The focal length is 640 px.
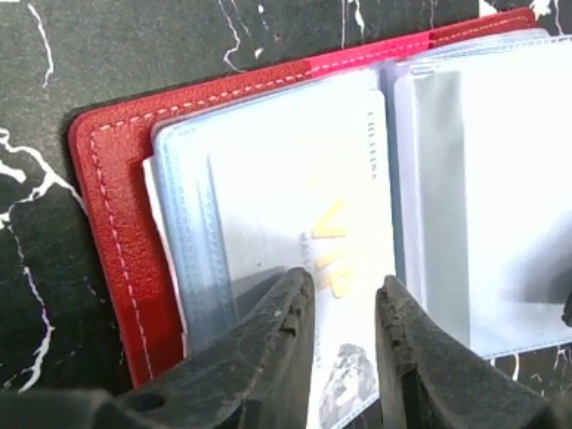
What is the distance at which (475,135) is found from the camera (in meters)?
0.165

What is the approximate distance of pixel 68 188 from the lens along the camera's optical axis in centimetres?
12.1

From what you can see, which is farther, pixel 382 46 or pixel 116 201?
pixel 382 46

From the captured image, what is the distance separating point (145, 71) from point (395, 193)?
0.079 metres

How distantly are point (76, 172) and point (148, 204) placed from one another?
1.5 centimetres

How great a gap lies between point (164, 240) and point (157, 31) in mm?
40

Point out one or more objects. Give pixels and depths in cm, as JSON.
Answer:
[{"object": "white credit card", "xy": [305, 166], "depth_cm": 14.7}, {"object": "cover", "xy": [113, 190], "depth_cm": 12.3}]

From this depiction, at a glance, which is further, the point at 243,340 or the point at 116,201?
the point at 116,201

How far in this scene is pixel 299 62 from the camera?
0.148m

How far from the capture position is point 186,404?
0.076m

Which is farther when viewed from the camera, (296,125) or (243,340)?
(296,125)

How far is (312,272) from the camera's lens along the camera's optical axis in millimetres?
155

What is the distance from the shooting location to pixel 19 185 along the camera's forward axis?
0.377 ft

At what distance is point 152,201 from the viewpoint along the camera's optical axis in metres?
0.127

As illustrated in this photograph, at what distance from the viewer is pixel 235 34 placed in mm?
137

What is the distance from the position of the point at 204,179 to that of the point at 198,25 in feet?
0.101

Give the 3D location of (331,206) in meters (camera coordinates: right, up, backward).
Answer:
(0.011, 0.002, -0.155)

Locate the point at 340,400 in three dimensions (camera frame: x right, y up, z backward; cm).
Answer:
(1.5, -5.1, -17.4)
